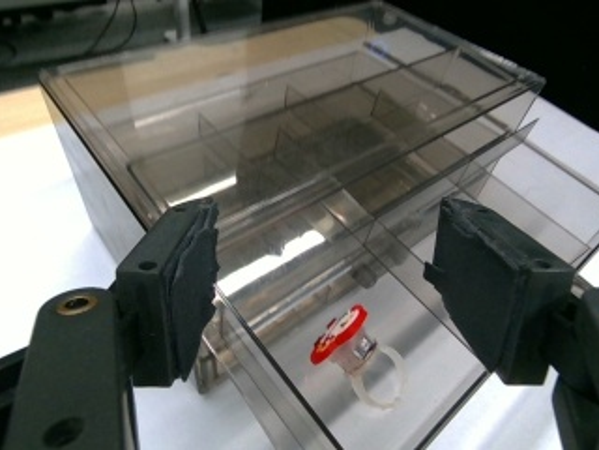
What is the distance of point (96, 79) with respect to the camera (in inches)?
7.38

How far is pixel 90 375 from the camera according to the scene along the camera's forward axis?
6.0 cm

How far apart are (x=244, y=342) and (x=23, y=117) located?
34.1 cm

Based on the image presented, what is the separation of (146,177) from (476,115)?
15.5 centimetres

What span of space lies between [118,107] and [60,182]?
0.113 metres

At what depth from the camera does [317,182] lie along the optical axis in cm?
15.0

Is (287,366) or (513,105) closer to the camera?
(287,366)

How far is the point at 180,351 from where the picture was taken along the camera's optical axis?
0.282 feet

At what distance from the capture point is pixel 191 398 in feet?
0.636

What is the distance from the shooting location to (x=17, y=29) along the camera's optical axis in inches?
67.11

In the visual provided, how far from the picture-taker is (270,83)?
26.0cm

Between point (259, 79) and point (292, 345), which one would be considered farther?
point (259, 79)

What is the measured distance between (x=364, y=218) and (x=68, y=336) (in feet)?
0.391

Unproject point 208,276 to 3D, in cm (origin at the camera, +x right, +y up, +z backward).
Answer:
(-2.3, -1.3, -10.4)

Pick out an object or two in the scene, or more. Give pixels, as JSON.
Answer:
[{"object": "pulled-out drawer", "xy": [425, 310]}, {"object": "red-topped ring", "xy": [352, 353]}]

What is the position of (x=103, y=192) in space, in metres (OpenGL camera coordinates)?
(-0.078, 0.013, -0.162)

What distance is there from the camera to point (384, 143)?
177mm

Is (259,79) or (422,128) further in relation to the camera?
(259,79)
